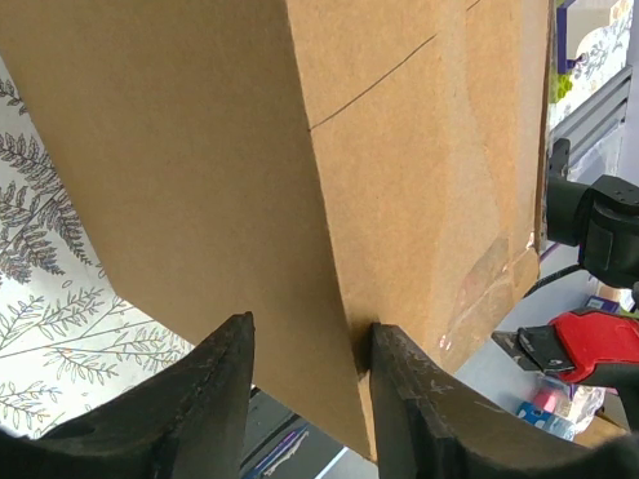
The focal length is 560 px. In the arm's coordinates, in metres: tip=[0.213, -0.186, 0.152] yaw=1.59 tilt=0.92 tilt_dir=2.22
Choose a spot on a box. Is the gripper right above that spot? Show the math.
Box: at (285, 100)
Going straight down, the gripper lands at: (305, 332)
Gap right in the image ~ -0.018 m
Gap up in the image ~ 0.062 m
Image right, in the arm's axes = (cos(yaw), sin(yaw)) = (cos(1.59), sin(1.59)) = (-0.019, 1.000)
Image up, in the arm's axes = (-sin(yaw), cos(yaw)) = (-1.000, -0.019)
Move = gap right * image right + gap up * image up = -0.018 * (-0.019, 1.000) + 0.062 * (-1.000, -0.019) = (-0.062, -0.019) m
Goal = tip + move = (0.213, -0.186) + (-0.062, -0.019) = (0.151, -0.205) m
Distance to move = sqrt((-0.062)**2 + (-0.019)**2) = 0.065 m
Lined up (within 0.02 m)? 0.065 >= 0.02, so no
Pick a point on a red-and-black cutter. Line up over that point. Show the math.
Red-and-black cutter: at (598, 347)
Going straight down, the gripper lands at: (305, 332)
Gap right in the image ~ 0.118 m
Gap up in the image ~ -0.037 m
Image right, in the arm's axes = (cos(yaw), sin(yaw)) = (cos(1.59), sin(1.59)) = (-0.019, 1.000)
Image up, in the arm's axes = (-sin(yaw), cos(yaw)) = (-1.000, -0.019)
Move = gap right * image right + gap up * image up = 0.118 * (-0.019, 1.000) + (-0.037) * (-1.000, -0.019) = (0.035, 0.119) m
Goal = tip + move = (0.213, -0.186) + (0.035, 0.119) = (0.248, -0.067) m
Distance to move = sqrt(0.035**2 + 0.119**2) = 0.124 m
Lined up before the move (within 0.02 m)? 0.124 >= 0.02, so no
